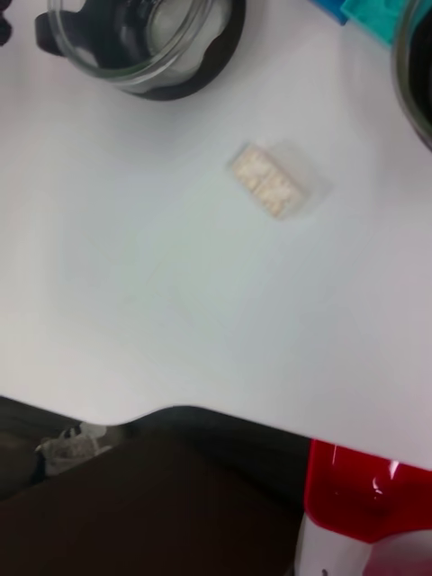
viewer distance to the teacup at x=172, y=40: 8.6in.
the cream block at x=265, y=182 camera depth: 10.0in.
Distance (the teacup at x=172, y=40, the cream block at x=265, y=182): 2.9in.
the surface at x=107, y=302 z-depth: 11.7in.
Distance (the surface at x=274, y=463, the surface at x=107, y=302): 33.9in.
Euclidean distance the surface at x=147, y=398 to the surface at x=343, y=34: 7.8in.
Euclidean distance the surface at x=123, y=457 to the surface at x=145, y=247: 31.7in.
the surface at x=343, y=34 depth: 9.3in.
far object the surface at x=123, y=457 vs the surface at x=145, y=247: The surface at x=123, y=457.
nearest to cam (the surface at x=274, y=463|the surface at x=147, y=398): The surface at x=147, y=398.
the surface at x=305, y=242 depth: 9.8in.
